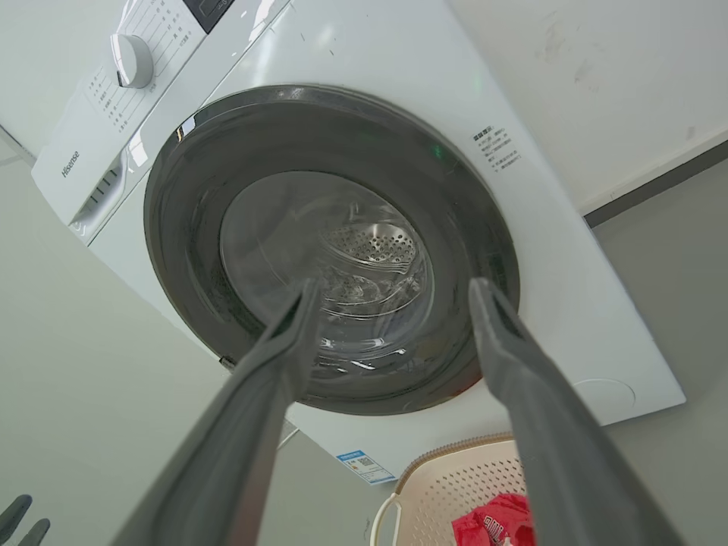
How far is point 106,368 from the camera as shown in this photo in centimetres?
114.2

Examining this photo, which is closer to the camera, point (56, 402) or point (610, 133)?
point (610, 133)

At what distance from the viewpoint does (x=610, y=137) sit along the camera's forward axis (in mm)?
853

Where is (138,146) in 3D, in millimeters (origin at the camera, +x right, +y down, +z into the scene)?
(-279, -157, 473)

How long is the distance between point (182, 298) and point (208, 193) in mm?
185

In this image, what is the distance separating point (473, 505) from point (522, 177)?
53.5 cm

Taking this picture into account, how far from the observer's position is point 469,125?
363mm

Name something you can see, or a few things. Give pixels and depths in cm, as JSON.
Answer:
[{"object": "door", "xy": [188, 249], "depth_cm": 51.7}]

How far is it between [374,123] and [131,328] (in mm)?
1219

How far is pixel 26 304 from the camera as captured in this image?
1078 mm

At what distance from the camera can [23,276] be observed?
1094 millimetres

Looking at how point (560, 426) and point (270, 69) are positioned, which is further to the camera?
point (270, 69)

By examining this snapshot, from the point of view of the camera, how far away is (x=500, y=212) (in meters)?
0.36

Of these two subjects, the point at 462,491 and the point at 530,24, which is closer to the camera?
the point at 462,491

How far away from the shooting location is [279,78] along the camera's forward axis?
38.8 centimetres

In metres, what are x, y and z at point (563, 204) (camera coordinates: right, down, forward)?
(0.212, -0.074, 0.383)

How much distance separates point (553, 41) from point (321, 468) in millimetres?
1210

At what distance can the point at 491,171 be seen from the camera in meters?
0.38
